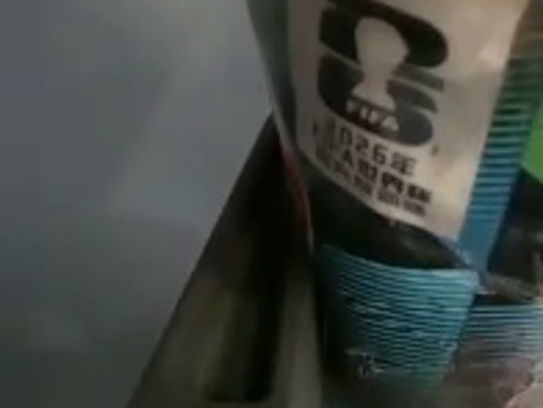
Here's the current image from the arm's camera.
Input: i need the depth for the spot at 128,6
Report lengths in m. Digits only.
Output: 0.326
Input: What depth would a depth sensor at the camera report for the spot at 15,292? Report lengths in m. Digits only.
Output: 0.257
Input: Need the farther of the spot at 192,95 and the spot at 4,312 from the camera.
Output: spot at 192,95
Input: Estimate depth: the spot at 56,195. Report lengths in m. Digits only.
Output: 0.276
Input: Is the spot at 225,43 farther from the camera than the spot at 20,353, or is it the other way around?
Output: spot at 225,43
